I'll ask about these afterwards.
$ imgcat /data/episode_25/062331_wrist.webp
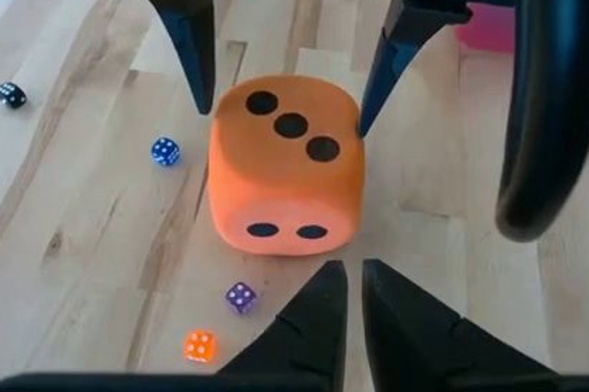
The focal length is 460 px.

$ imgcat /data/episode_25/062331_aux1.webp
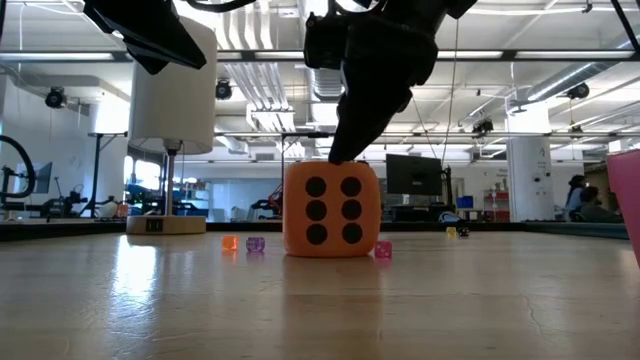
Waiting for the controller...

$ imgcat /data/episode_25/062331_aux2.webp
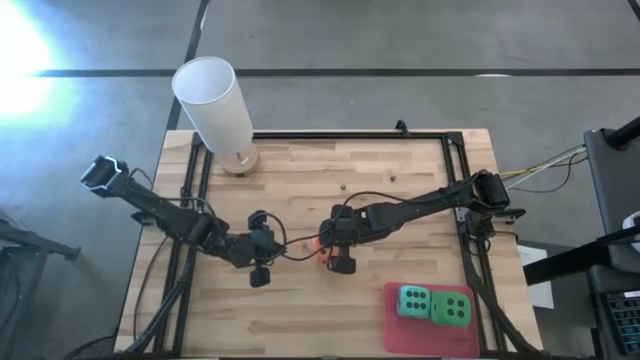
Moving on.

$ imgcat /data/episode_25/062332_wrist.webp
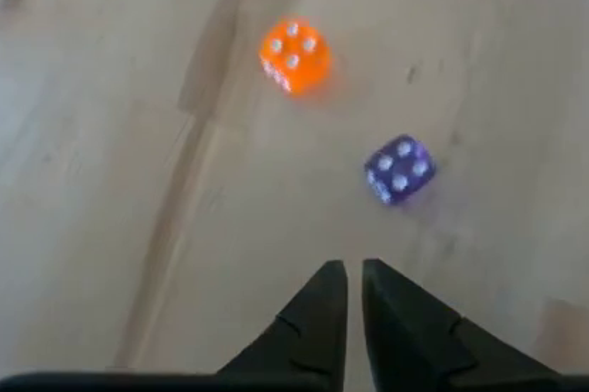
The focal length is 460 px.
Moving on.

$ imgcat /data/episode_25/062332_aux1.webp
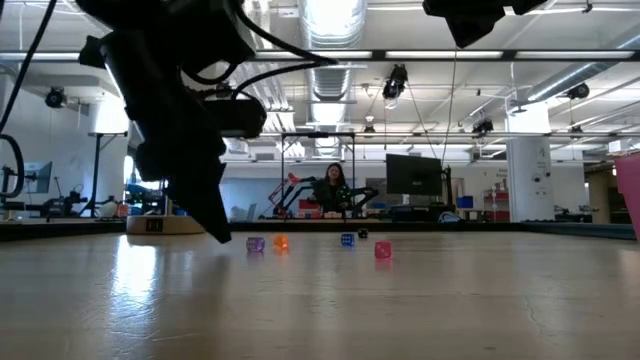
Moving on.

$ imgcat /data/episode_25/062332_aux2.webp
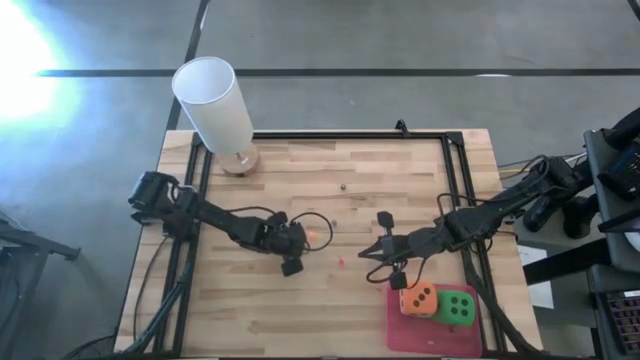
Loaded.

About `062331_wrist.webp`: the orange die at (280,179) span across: 7.8 centimetres
